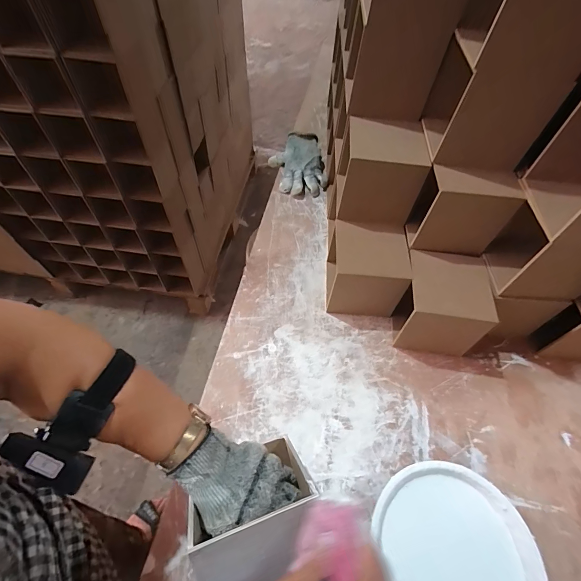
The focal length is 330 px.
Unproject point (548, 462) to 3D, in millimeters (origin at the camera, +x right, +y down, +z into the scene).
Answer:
(348, 231, 449)

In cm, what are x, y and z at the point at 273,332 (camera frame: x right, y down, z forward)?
(-2.7, 6.7, 53.5)

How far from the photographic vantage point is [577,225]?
0.352m

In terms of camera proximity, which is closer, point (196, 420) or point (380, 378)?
point (196, 420)

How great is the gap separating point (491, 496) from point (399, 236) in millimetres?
348

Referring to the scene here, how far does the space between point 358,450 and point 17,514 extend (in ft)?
1.204

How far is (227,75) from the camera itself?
124.4 cm

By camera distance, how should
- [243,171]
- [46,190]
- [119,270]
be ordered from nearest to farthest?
[46,190]
[119,270]
[243,171]

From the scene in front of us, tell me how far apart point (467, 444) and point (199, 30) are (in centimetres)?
111.8

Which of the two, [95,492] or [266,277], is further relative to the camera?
[95,492]

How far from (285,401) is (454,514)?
0.236 m

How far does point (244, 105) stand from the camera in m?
1.467

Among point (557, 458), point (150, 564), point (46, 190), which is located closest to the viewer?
point (150, 564)

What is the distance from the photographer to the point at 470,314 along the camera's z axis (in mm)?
439

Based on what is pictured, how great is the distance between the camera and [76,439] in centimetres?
27.8

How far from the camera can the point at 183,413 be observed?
31.3cm

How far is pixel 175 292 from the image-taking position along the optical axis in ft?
4.098

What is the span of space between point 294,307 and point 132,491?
2.855 ft

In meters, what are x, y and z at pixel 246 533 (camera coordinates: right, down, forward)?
(-0.035, 0.193, 0.266)

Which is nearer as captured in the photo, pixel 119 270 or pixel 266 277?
pixel 266 277

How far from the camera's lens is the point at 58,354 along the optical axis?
0.264 metres

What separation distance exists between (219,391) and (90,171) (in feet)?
2.293

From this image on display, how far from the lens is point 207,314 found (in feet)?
4.449
